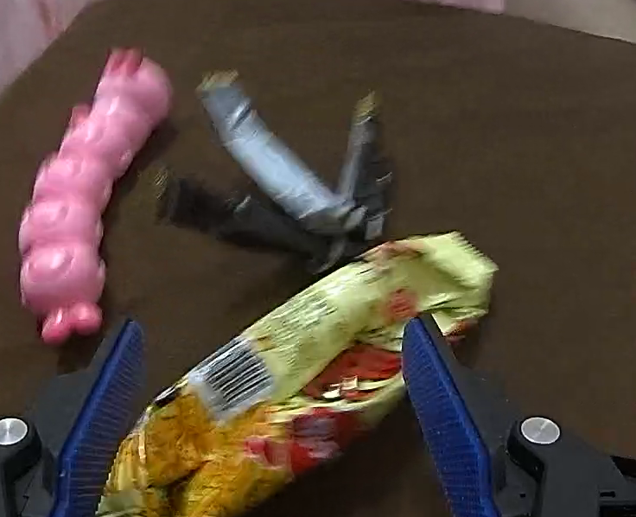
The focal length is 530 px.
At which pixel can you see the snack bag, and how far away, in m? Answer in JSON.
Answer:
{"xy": [296, 390], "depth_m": 0.142}

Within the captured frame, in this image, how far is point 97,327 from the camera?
6.62 inches

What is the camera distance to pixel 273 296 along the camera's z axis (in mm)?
185

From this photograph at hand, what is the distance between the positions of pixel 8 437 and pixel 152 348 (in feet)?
0.337

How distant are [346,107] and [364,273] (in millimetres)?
124

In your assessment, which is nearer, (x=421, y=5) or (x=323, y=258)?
(x=323, y=258)

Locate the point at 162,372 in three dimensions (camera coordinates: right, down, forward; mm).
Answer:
(-49, 38, 166)

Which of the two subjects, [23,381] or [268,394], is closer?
[268,394]

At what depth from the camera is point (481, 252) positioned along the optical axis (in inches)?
7.73

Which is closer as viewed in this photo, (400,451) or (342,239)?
(400,451)

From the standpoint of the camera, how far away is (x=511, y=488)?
0.235 ft

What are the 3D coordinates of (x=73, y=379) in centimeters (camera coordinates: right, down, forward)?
(-4.4, 2.3, 9.0)

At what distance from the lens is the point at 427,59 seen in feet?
0.930

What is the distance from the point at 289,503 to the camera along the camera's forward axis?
14.1 cm

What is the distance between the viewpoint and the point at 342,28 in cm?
30.8

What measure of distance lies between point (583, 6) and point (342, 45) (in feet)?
4.759

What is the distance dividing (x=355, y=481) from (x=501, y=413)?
72mm

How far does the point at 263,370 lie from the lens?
0.140m
